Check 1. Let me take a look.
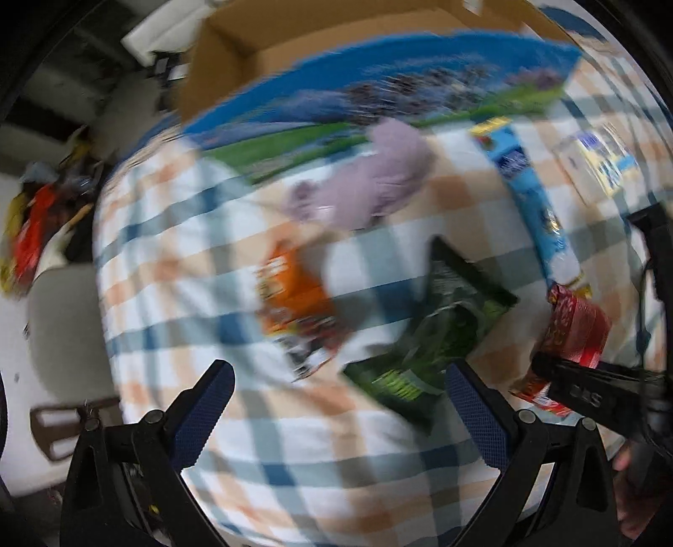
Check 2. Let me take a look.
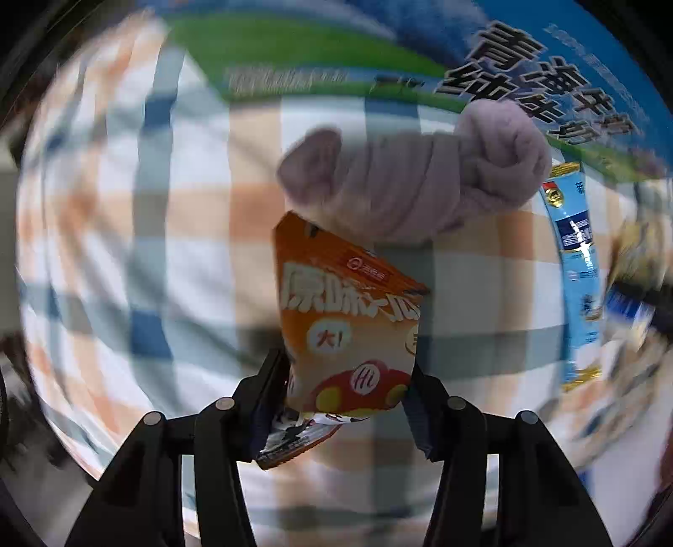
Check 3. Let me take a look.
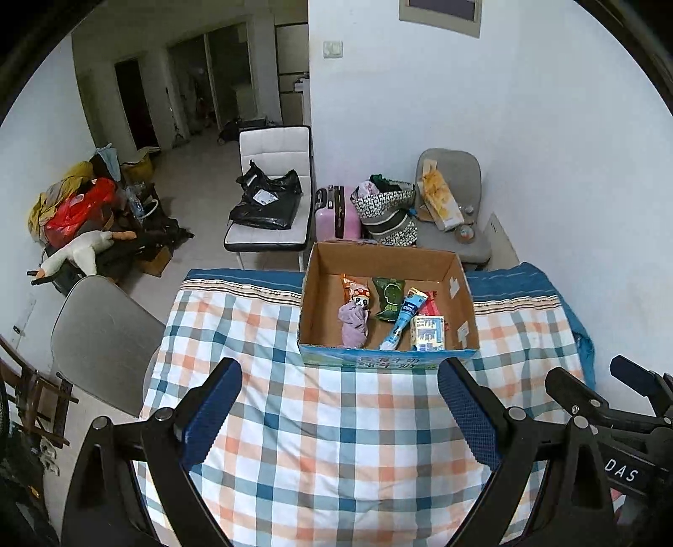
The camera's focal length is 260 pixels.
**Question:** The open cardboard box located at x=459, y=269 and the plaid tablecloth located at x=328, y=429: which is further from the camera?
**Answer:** open cardboard box

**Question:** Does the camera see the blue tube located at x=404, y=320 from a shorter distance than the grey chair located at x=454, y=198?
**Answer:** Yep.

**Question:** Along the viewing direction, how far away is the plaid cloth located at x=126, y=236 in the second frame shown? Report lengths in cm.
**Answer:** 9.9

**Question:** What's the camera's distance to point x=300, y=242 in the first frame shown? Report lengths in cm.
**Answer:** 20.1

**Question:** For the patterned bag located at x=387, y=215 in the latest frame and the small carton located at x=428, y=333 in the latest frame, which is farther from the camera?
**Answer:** patterned bag

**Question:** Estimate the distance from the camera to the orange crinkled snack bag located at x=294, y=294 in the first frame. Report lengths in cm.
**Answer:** 17.9

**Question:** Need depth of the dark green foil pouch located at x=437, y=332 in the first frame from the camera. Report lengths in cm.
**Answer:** 15.6

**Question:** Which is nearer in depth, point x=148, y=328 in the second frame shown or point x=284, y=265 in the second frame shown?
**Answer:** point x=284, y=265 in the second frame shown

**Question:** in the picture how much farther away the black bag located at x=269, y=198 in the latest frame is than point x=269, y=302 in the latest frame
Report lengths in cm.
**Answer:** 67.7

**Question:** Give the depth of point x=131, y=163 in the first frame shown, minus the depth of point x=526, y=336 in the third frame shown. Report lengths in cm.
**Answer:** -23.3

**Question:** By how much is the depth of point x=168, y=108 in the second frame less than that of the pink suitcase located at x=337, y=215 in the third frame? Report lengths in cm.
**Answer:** 114.3

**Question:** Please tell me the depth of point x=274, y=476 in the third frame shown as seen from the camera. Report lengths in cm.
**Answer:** 36.0

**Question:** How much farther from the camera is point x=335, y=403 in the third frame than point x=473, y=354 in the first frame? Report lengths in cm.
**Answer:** 29.3

